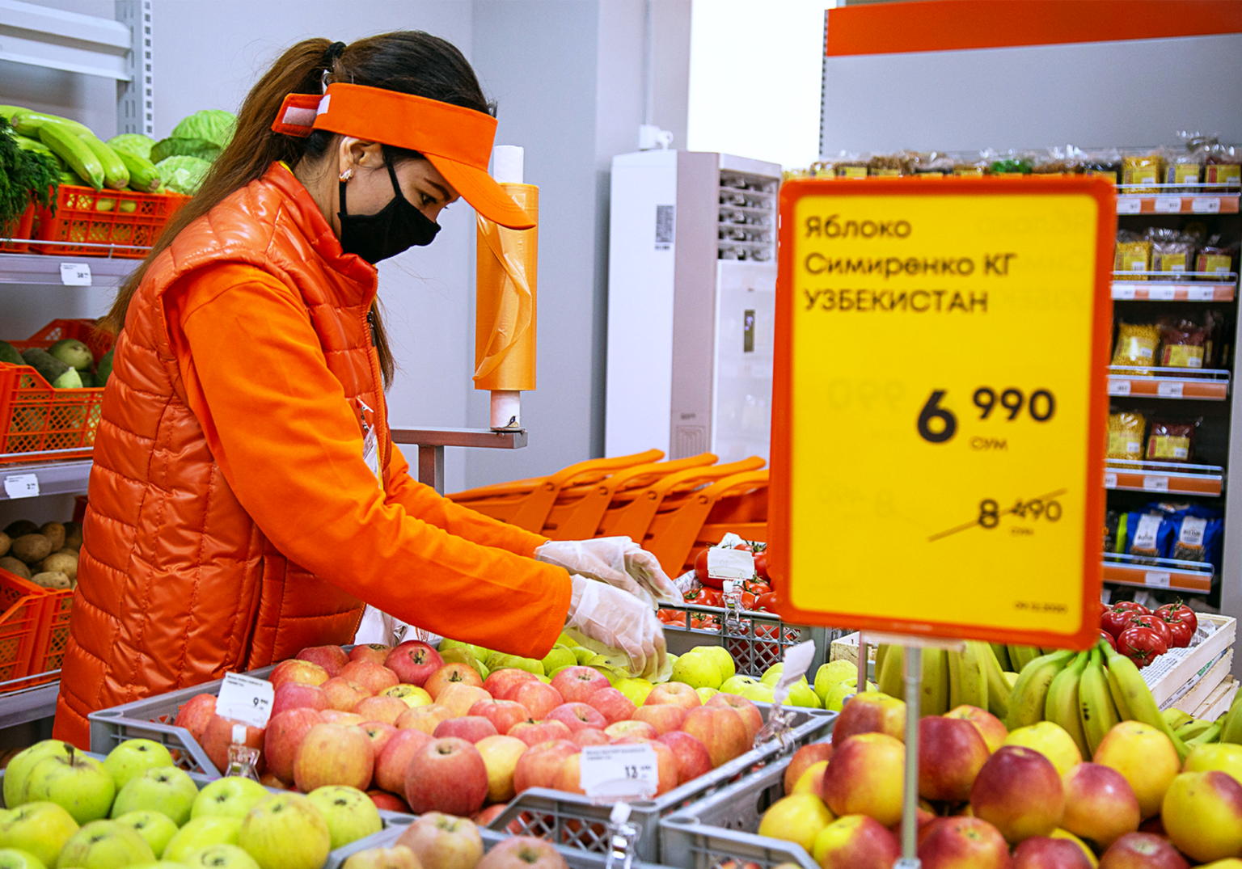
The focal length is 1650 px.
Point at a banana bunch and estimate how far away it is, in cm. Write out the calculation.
Location: (1092, 699)
Edges: (1017, 681), (1241, 731)
Size in pixels = √((1241 - 1017)² + (731 - 681)²) = 230 px
Physical size ≈ 20.9 cm
Depth = focal length · physical size / size in pixels = 1650 · 20.9 / 230 = 149.9 cm
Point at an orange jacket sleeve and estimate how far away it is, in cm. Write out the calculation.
Location: (333, 479)
Edges: (169, 293), (523, 655)
Size in pixels = √((523 - 169)² + (655 - 293)²) = 506 px
Physical size ≈ 51.3 cm
Depth = focal length · physical size / size in pixels = 1650 · 51.3 / 506 = 167.3 cm
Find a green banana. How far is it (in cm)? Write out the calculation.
Location: (1139, 697)
Edges: (1102, 643), (1185, 759)
Size in pixels = √((1185 - 1102)² + (759 - 643)²) = 143 px
Physical size ≈ 12.9 cm
Depth = focal length · physical size / size in pixels = 1650 · 12.9 / 143 = 148.8 cm
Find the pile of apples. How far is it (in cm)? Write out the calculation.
Location: (462, 730)
Edges: (174, 720), (755, 730)
Size in pixels = √((755 - 174)² + (730 - 720)²) = 581 px
Physical size ≈ 53.8 cm
Depth = focal length · physical size / size in pixels = 1650 · 53.8 / 581 = 152.8 cm
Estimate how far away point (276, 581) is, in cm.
178.4
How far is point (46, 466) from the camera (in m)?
2.617
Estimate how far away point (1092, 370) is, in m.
1.184
